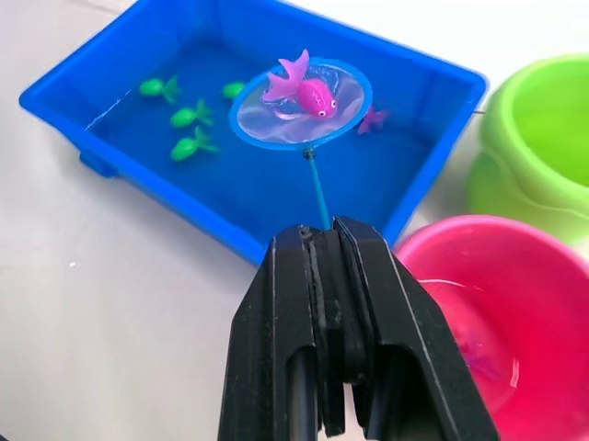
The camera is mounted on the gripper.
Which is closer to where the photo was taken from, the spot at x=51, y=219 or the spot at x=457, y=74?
The spot at x=457, y=74 is closer.
